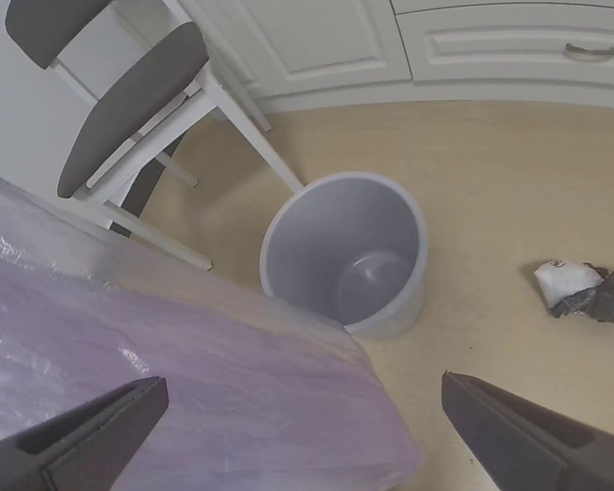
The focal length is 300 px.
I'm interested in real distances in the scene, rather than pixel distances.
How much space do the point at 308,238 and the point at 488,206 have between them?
1.202 ft

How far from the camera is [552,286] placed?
379mm

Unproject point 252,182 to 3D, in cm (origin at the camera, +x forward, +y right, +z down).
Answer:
(87.1, -16.1, -18.7)

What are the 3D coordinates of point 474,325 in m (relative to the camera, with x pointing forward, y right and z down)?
(0.470, 0.288, 0.139)

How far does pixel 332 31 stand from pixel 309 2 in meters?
0.09

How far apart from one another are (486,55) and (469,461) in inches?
30.19

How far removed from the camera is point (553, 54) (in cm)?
43.3

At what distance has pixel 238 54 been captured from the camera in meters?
0.74

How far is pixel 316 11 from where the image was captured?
55.4cm

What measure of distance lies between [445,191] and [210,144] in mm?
870

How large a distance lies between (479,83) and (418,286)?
1.898 feet

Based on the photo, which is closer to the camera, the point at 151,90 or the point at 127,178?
the point at 151,90

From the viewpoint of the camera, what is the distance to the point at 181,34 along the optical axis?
524mm

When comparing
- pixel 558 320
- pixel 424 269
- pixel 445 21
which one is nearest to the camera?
pixel 424 269

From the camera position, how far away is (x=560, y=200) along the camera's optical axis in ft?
1.55

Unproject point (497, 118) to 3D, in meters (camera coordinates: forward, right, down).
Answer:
(0.599, 0.451, -0.294)

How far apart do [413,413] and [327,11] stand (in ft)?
2.67

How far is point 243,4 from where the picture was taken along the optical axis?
579 mm

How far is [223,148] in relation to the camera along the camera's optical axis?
40.54 inches

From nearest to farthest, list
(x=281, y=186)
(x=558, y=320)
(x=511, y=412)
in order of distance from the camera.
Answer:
(x=511, y=412), (x=558, y=320), (x=281, y=186)

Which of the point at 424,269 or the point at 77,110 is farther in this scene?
the point at 77,110

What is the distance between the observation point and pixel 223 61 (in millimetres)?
782

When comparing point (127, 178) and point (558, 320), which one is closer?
point (558, 320)
